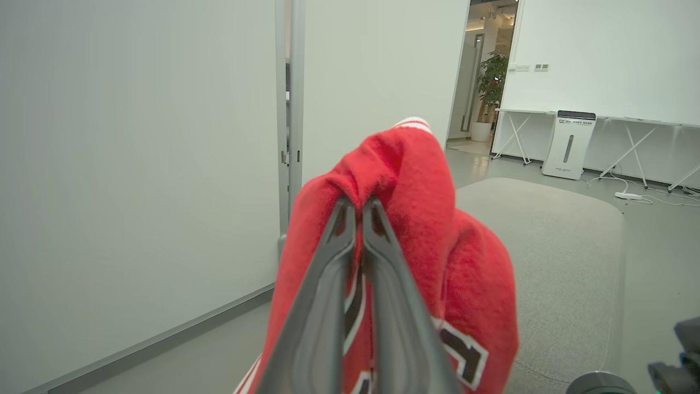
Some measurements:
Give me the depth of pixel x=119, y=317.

About 21.6 in.

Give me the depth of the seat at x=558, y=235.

About 24.9 in.

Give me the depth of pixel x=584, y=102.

About 108.2 in.

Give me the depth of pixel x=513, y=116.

About 131.2 in.

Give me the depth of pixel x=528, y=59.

About 125.4 in.

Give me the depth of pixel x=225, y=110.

About 24.0 in.

